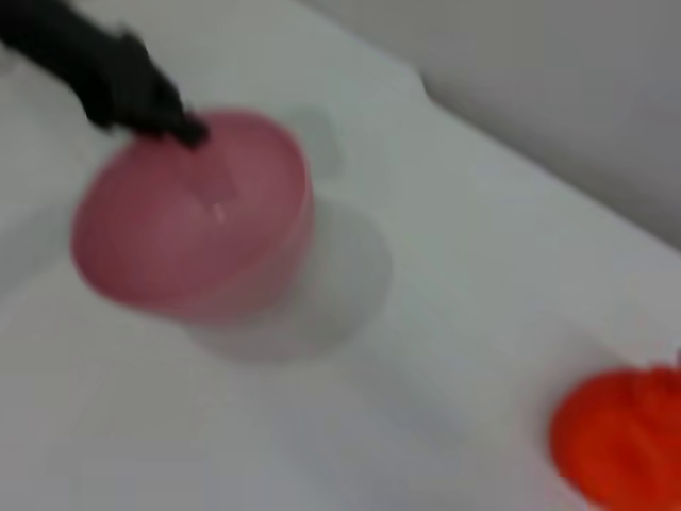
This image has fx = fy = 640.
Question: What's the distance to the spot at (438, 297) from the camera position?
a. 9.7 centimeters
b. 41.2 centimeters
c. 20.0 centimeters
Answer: b. 41.2 centimeters

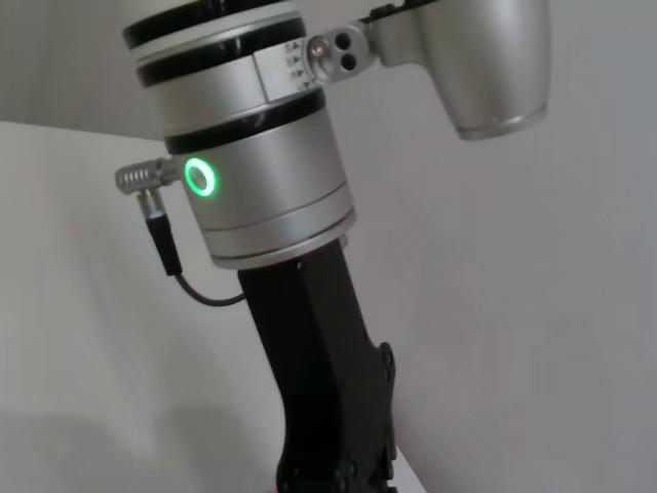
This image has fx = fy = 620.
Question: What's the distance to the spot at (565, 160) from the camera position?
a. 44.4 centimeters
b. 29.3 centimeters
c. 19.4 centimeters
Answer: a. 44.4 centimeters

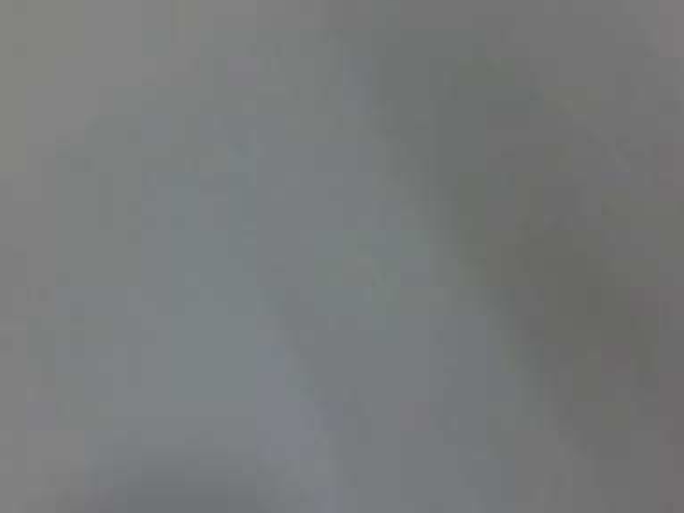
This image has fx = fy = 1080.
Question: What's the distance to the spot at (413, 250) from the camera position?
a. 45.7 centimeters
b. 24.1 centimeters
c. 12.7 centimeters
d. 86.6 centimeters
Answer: b. 24.1 centimeters

